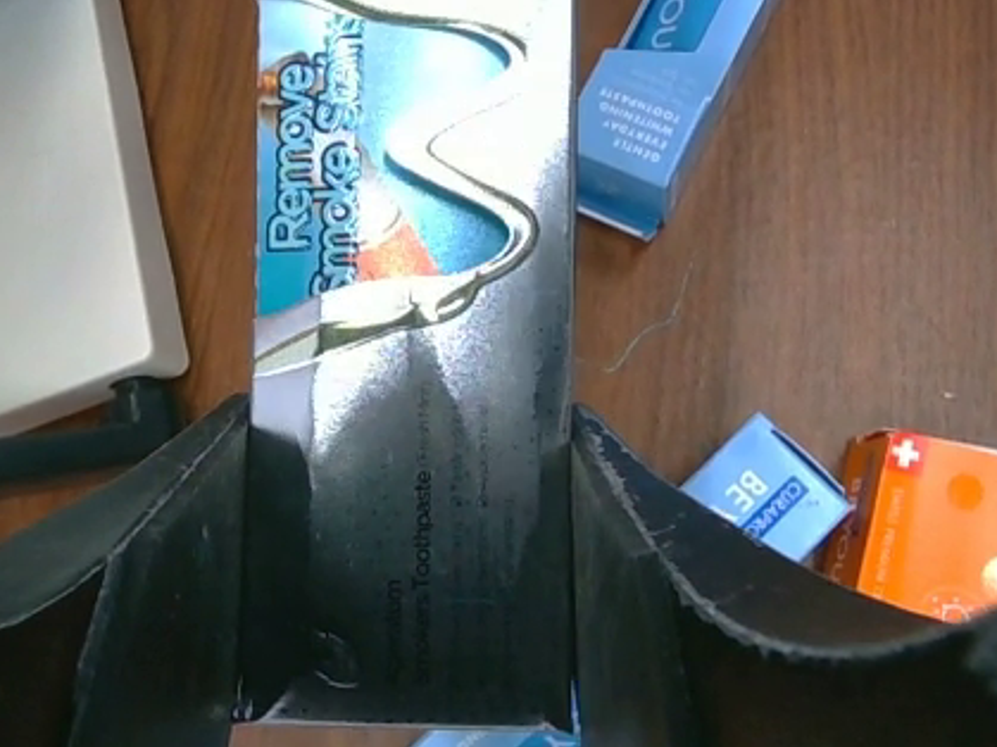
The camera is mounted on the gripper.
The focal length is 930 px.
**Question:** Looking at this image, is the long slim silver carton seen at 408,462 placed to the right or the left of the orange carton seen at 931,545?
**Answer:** left

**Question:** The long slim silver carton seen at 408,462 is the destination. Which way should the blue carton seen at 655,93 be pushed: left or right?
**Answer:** left

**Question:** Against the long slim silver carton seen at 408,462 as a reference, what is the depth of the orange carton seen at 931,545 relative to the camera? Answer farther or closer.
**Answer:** farther

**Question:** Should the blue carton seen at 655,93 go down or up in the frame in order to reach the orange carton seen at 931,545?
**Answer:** down

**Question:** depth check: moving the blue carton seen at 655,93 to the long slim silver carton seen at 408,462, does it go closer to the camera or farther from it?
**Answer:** closer

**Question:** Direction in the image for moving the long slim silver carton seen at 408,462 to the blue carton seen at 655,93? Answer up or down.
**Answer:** up

